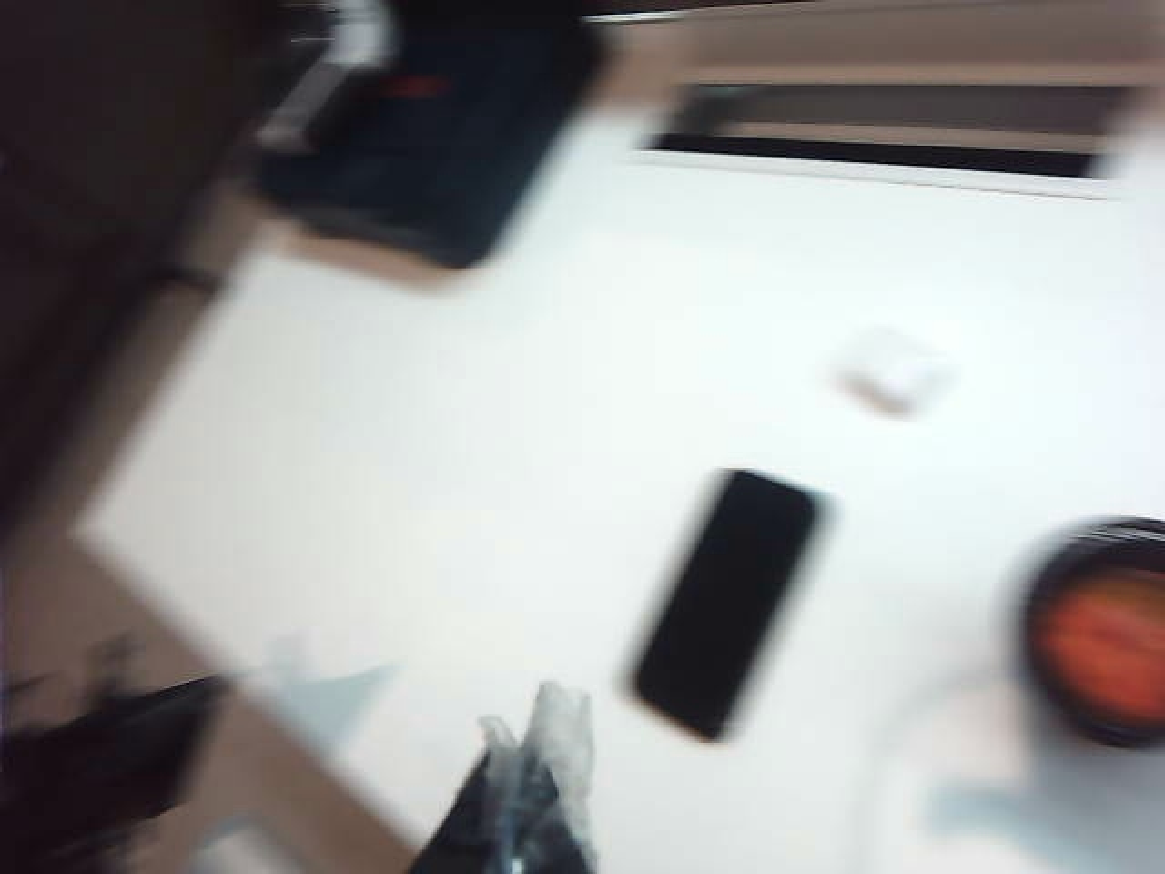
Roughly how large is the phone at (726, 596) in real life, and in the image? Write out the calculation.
Real span ≈ 16.0 cm
Opposite edges: (673, 717), (777, 482)
Span in pixels = √((777 - 673)² + (717 - 482)²) = 257 px
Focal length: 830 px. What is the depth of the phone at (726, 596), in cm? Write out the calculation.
Depth = focal length × real span / span in pixels = 830 × 16.0 / 257 = 51.7 cm
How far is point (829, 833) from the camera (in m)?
0.449
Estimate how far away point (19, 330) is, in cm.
227.4
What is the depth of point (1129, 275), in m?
0.482
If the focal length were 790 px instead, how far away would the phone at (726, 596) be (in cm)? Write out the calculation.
Depth = focal length × real span / span in pixels = 790 × 16.0 / 257 = 49.2 cm
